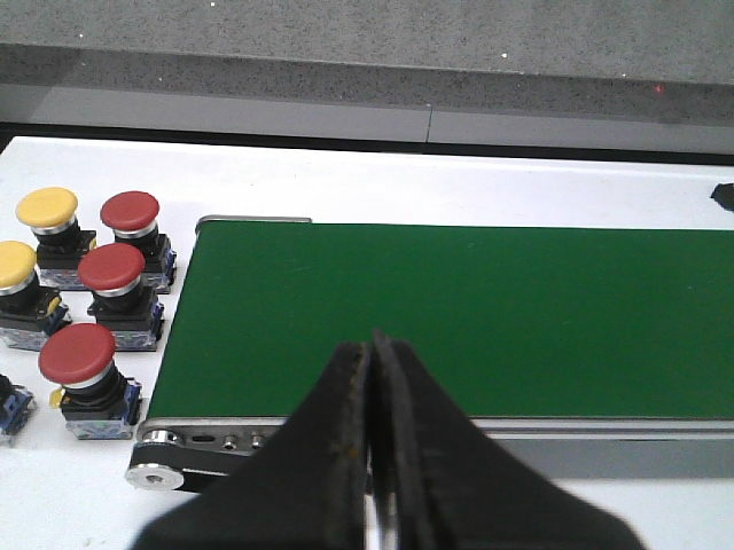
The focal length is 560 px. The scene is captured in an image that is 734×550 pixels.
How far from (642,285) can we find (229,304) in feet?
0.864

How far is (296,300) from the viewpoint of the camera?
345 millimetres

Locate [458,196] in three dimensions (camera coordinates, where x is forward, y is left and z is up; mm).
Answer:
(532, -85, 50)

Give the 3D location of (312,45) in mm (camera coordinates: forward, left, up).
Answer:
(528, 52, 191)

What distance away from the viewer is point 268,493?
6.2 centimetres

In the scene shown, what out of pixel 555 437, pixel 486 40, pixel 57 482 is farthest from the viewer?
pixel 486 40

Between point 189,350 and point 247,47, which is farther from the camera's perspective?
point 247,47

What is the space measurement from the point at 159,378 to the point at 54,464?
0.327 feet

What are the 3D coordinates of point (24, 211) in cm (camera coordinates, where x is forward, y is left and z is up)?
(37.8, 22.9, 2.5)

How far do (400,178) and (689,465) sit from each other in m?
0.330

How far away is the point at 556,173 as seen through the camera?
0.567 meters

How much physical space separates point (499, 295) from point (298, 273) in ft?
0.422

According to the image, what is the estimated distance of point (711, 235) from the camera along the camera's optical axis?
0.406m

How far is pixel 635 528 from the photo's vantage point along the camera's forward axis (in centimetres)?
31.6

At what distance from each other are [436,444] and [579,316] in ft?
0.976

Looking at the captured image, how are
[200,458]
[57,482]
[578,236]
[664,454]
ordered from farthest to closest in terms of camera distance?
[578,236] → [664,454] → [57,482] → [200,458]

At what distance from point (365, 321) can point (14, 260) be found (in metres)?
0.217

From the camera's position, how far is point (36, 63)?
1.678ft

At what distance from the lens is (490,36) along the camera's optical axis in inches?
22.20

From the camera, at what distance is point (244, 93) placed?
0.533 metres

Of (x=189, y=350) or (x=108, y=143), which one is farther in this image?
(x=108, y=143)

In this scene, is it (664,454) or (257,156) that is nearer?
(664,454)

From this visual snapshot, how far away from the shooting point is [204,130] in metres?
0.568
